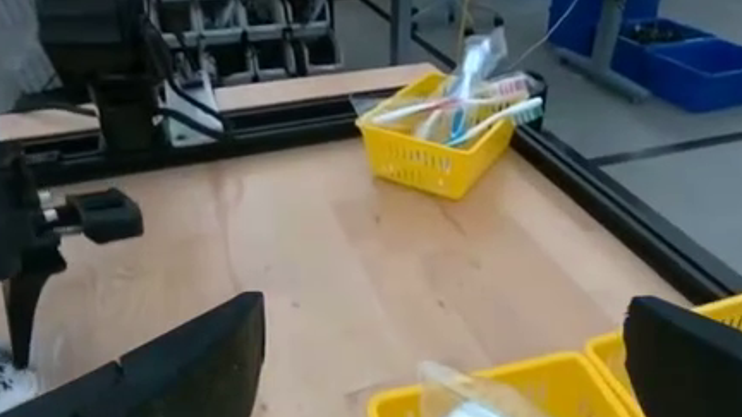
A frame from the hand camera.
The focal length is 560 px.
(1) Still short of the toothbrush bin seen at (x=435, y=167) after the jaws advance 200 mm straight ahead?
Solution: Yes.
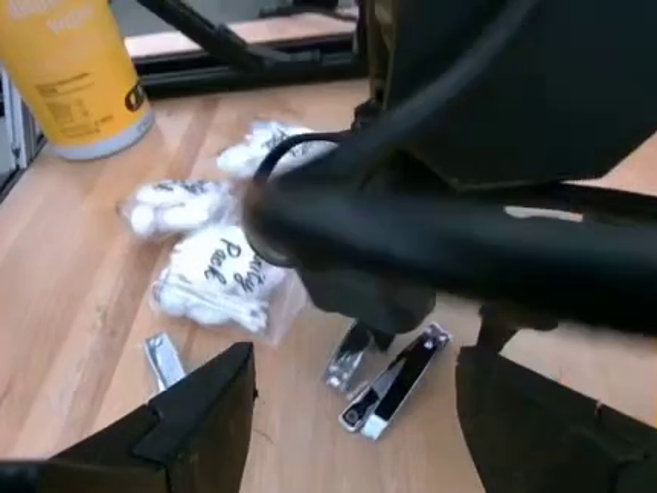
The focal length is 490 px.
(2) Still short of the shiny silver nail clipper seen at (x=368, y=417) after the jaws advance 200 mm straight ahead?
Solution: No.
